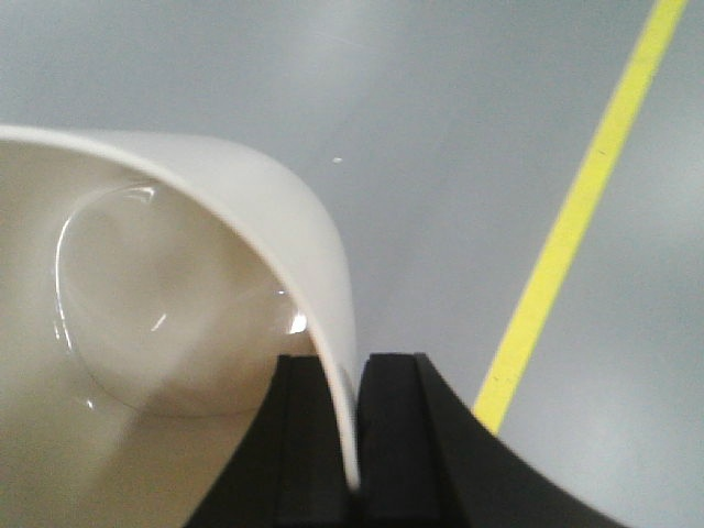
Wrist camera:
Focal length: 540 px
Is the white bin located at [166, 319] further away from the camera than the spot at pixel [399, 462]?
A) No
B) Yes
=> B) Yes
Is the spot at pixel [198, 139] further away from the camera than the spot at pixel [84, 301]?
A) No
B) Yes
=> A) No
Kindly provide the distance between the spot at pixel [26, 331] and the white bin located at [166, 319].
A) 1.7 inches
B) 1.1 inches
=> A) 1.7 inches
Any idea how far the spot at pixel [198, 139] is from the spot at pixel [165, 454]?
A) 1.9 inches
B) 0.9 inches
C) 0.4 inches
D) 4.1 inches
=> D) 4.1 inches
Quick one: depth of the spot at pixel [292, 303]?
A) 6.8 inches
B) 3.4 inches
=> A) 6.8 inches
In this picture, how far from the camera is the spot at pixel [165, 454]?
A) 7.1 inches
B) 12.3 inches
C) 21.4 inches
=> A) 7.1 inches
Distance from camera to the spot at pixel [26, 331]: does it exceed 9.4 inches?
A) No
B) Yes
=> A) No
